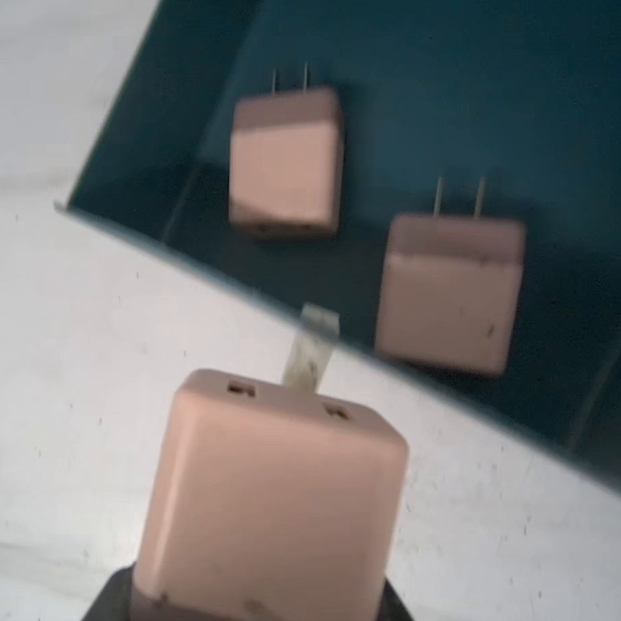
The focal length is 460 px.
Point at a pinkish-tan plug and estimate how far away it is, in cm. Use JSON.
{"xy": [279, 475], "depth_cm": 7.9}
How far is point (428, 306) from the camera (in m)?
0.148
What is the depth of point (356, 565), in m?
0.077
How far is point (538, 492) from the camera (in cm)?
21.4
